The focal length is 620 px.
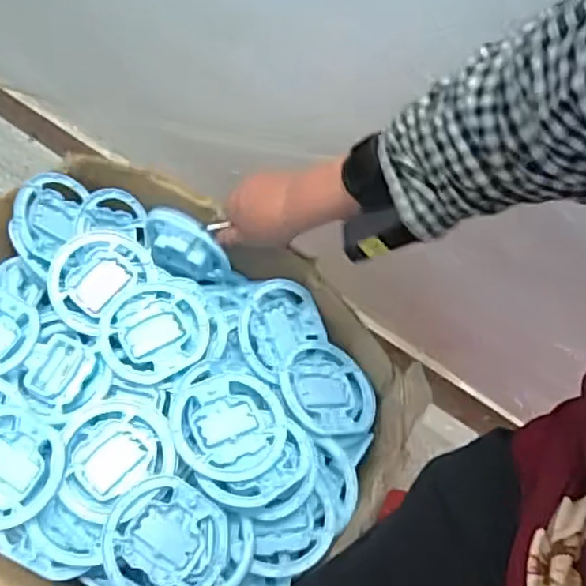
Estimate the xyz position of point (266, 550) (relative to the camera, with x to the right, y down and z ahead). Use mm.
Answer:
(-24, 231, 548)

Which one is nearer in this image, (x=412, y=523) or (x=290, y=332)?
(x=412, y=523)

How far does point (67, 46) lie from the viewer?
988mm

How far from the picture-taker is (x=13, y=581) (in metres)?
0.482

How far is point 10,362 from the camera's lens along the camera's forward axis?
573 mm

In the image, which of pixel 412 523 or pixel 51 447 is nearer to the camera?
pixel 412 523

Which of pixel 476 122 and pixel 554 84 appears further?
pixel 476 122

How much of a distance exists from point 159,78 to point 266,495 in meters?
0.594

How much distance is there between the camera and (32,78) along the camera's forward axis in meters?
1.057

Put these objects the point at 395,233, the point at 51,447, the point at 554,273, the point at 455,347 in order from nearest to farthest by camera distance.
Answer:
the point at 395,233 → the point at 51,447 → the point at 554,273 → the point at 455,347

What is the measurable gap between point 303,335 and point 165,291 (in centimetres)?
15.1

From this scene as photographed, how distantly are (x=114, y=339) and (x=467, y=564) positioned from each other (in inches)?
14.39

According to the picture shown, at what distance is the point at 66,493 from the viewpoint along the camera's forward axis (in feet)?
1.688

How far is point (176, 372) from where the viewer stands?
581 mm

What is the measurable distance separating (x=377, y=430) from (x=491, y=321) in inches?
10.33

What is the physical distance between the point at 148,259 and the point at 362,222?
255 millimetres

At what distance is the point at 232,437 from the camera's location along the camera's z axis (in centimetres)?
56.9

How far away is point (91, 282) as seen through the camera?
615 mm

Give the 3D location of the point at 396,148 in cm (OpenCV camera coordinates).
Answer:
(7.2, -10.2, 45.9)

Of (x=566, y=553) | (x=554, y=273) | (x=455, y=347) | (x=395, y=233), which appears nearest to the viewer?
(x=566, y=553)

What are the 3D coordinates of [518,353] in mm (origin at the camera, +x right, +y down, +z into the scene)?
(287, 79, 837)

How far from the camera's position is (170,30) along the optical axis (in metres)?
0.770

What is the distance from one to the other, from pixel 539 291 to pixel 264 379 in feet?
1.160
